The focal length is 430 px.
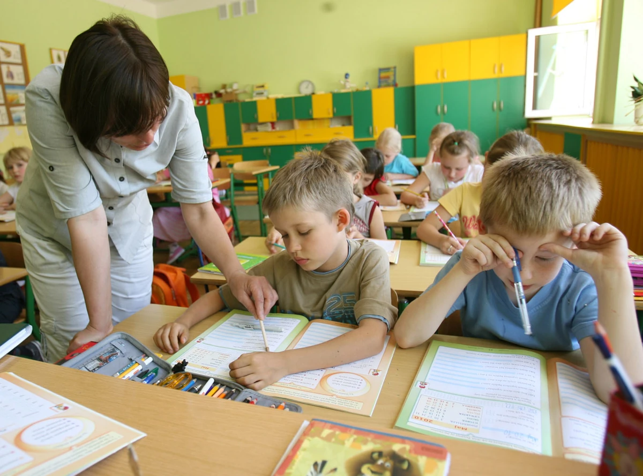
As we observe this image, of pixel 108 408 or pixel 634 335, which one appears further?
pixel 634 335

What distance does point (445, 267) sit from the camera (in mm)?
1145

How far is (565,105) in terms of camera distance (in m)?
5.48

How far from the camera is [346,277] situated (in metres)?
1.24

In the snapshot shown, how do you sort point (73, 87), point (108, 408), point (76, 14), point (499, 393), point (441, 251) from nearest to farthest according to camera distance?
1. point (108, 408)
2. point (499, 393)
3. point (73, 87)
4. point (441, 251)
5. point (76, 14)

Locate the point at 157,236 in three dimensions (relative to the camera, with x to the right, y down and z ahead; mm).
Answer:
(-1637, -19, 4270)

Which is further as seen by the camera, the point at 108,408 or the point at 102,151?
the point at 102,151

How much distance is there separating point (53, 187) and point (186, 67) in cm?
786

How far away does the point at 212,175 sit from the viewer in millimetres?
4605

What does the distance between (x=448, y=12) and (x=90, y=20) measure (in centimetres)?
554

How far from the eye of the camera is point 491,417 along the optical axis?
73cm

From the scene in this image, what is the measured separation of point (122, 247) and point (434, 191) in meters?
2.34

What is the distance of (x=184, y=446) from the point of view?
0.53 meters

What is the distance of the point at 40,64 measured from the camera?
5.80 metres

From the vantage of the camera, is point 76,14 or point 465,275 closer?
point 465,275

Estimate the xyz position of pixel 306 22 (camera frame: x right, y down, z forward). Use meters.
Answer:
(-0.26, -3.64, 7.23)

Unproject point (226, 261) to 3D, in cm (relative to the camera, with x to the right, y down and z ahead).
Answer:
(-29, 7, 131)

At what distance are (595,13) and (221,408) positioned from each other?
20.8 feet

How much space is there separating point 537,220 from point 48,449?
2.95 feet

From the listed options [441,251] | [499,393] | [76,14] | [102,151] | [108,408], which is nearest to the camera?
[108,408]

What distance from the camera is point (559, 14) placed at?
214 inches

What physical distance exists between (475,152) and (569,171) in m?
2.08

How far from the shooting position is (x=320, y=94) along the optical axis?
7008 millimetres
